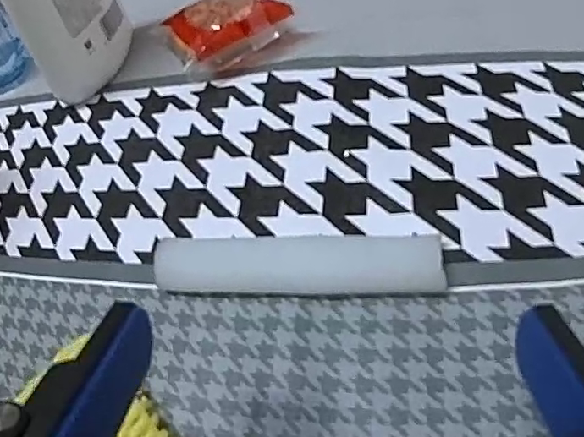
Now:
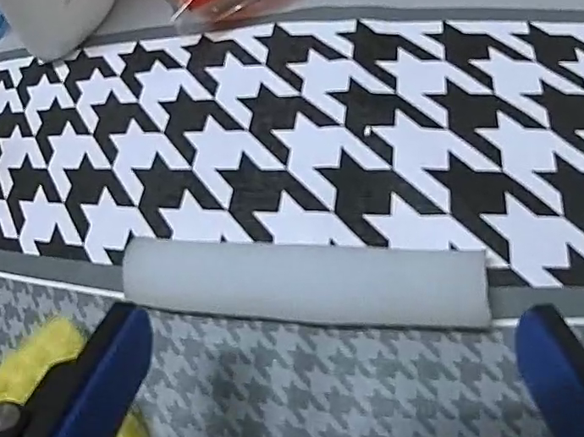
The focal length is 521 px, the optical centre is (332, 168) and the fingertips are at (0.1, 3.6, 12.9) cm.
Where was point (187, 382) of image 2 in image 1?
[208, 348]
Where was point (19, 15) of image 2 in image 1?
[50, 63]
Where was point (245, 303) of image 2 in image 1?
[254, 282]
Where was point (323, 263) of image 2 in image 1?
[314, 250]
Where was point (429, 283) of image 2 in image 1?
[397, 262]
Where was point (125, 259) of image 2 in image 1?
[155, 257]
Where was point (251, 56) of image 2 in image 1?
[250, 98]
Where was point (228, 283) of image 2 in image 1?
[240, 269]
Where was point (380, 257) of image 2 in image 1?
[358, 244]
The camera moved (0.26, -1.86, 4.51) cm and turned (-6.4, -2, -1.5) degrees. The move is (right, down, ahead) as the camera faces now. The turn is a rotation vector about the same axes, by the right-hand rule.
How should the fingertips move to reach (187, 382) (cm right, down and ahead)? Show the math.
Match in image 1: (208, 348)
Lens distortion: large, but it mostly cancels out here
Corrected for the turn = (208, 348) rotated by (6.4, 2, 1.5) degrees = (227, 281)
Disparity in y = 281 - 382 = -101 px
Pixels from centre = 281 - 168 = 113 px
Depth = (focal length * move down - pixels from centre * move ahead) / disparity = (521 * (-1.86) - 113 * 4.51) / (-101) = (-969.06 - 509.63) / (-101) = -1478.69 / (-101) = 14.6 cm
Right of the camera: about -4.5 cm
Down from the camera: about 6.6 cm
Offset = (right, down, depth) - fingertips = (-4.5, 6.6, 14.6) - (0.1, 3.6, 12.9) = (-4.6, 3.0, 1.7) cm
Between the fingers? no
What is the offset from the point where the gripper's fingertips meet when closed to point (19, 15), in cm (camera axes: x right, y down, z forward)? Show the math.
Match in image 1: (50, 63)
Lens distortion: too large to triangulate
Depth by eye: about 21.5 cm
Right of the camera: about -15.4 cm
Down from the camera: about -7.6 cm
Offset = (right, down, depth) - fingertips = (-15.4, -7.6, 21.5) - (0.1, 3.6, 12.9) = (-15.5, -11.2, 8.6) cm
Between the fingers? no
